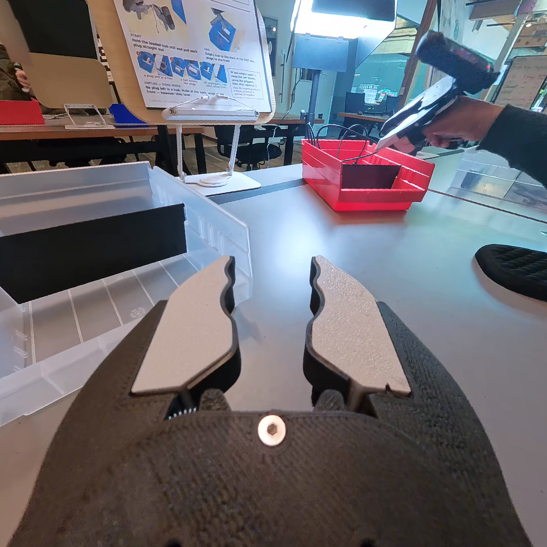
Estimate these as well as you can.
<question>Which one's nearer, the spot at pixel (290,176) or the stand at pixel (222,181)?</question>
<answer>The stand at pixel (222,181).</answer>
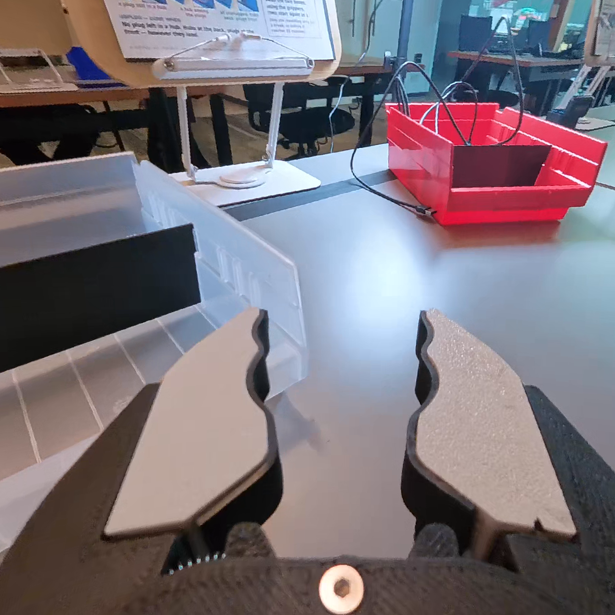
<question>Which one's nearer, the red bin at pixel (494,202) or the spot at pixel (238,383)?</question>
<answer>The spot at pixel (238,383).</answer>
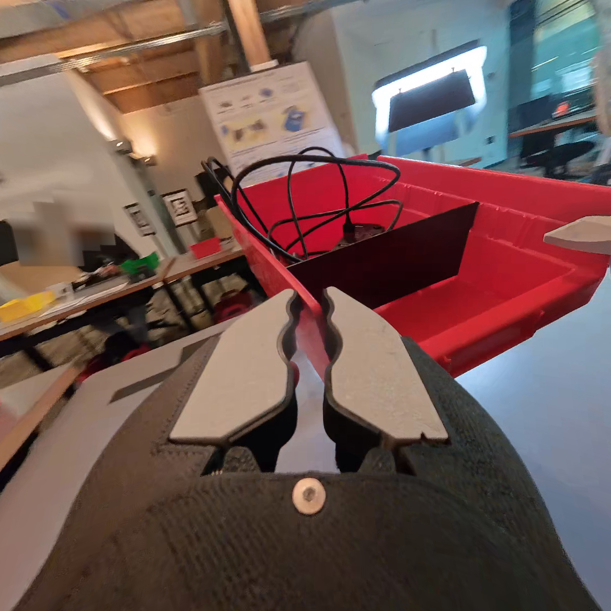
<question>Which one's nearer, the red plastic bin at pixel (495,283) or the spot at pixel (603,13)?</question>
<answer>The red plastic bin at pixel (495,283).</answer>
